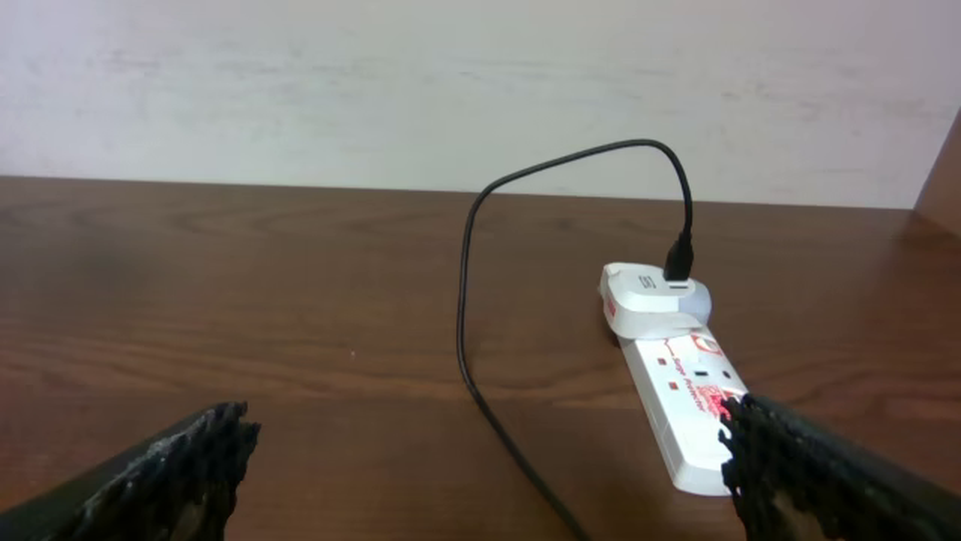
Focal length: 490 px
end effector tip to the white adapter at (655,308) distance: 26.9 centimetres
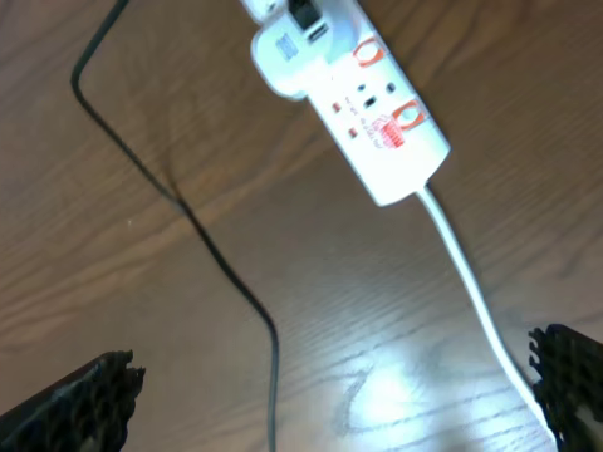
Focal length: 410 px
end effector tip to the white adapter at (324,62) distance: 22.6 centimetres
